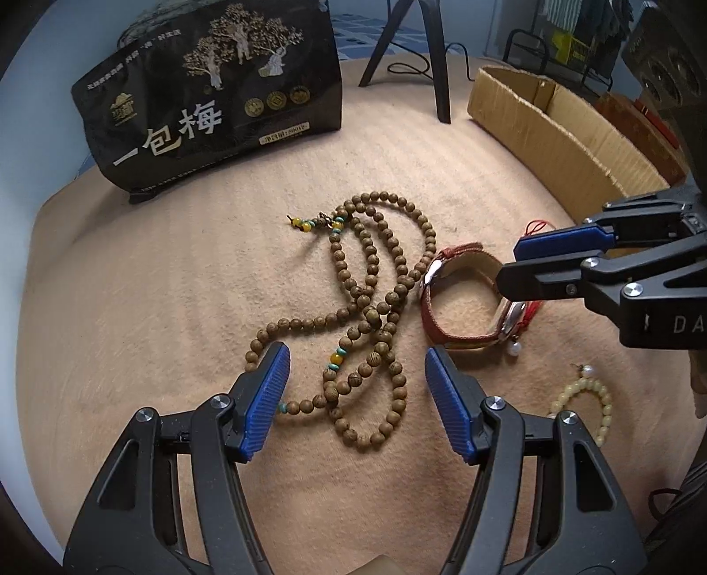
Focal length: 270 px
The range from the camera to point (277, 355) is 4.2 inches.
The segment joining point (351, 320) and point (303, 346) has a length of 1.1 inches.
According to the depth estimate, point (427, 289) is 5.2 inches from the camera.
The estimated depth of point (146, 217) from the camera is 7.4 inches.
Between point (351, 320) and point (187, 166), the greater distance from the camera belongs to point (187, 166).
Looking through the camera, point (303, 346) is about 5.4 inches away.
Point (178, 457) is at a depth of 4.0 inches.
